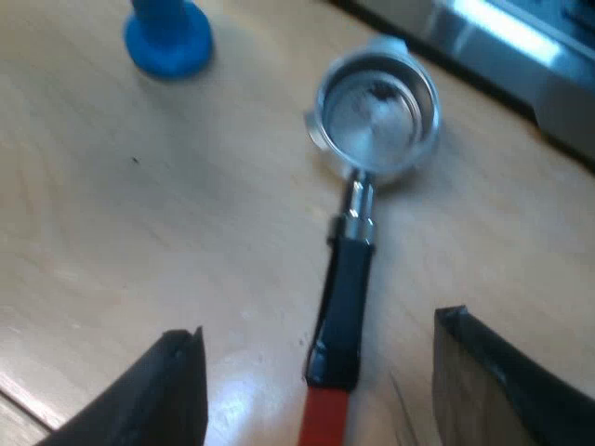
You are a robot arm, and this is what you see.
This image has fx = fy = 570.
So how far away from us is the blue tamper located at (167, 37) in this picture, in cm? 31.4 cm
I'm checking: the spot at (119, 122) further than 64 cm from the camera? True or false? false
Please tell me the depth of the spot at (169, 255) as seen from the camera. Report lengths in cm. 30.9 cm
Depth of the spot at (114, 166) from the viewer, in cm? 32.1 cm
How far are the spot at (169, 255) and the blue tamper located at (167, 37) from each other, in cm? 11.9 cm
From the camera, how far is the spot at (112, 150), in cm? 32.3 cm
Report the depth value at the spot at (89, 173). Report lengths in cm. 31.9 cm
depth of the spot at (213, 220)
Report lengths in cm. 31.5 cm
